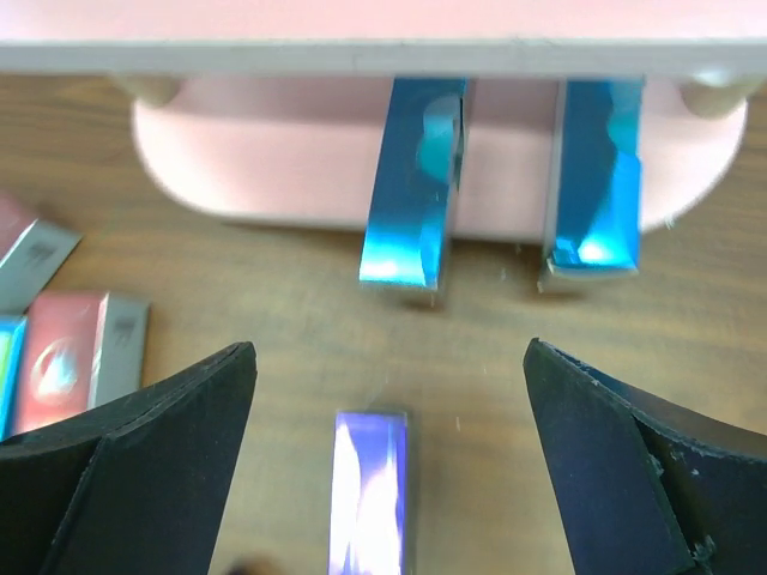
OK, so which way does the red carton at 84,350 need to be slid to line up with the gripper, left or right in this view?

Right.

Where is the red carton at 84,350 relative to the purple carton at 368,491 in the image, left or right?

Left.

As the frame is displayed, does the red carton at 84,350 sit down or up from the purple carton at 368,491?

Up.

